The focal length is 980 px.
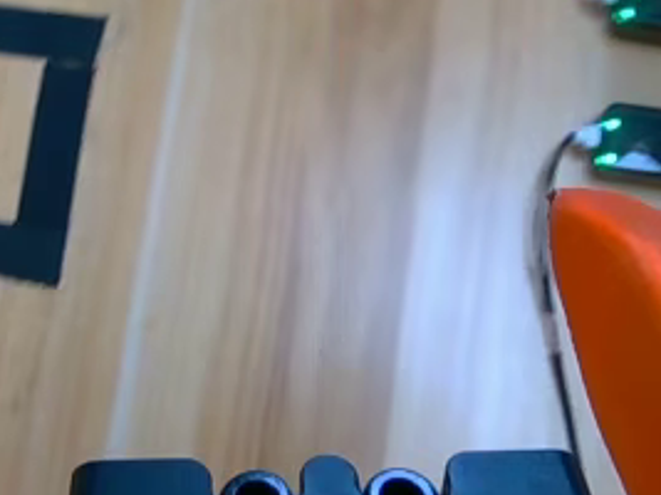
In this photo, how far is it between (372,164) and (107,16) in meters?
0.112

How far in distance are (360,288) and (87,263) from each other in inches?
3.73

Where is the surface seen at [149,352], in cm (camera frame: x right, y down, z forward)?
(-6.2, 3.6, 33.2)

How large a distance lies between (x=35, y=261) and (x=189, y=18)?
0.342ft

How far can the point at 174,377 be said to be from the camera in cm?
33.0

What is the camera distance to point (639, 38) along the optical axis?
0.350 metres

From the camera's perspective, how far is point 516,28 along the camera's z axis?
0.352 metres

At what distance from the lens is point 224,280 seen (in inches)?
13.22

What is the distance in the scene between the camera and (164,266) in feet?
1.103

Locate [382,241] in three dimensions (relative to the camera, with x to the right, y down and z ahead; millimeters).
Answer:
(17, -2, 339)

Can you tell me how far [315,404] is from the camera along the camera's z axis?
13.00 inches

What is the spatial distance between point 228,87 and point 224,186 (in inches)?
1.44

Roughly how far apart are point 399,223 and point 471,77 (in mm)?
58

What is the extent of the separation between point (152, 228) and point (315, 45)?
0.088 m

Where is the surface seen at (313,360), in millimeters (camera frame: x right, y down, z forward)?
(-7, 37, 332)

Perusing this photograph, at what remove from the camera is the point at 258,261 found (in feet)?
1.106

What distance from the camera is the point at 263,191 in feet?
1.118

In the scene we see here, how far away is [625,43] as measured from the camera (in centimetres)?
35.1
